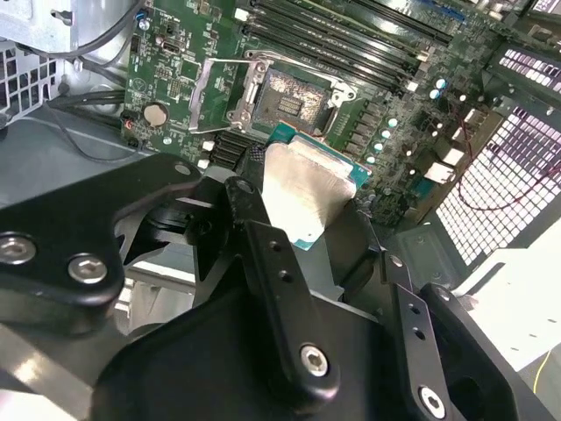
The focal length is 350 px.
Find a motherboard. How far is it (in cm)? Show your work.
Location: (377, 78)
Edges: (124, 113), (487, 113)
Size in pixels = 487 − 124 = 363 px
Real size ≈ 32.3 cm
Distance from the camera = focal length × real size ÷ size in pixels = 350 × 32.3 ÷ 363 = 31.1 cm
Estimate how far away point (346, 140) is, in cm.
33.2
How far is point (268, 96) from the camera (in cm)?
30.6
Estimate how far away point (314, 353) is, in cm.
6.3
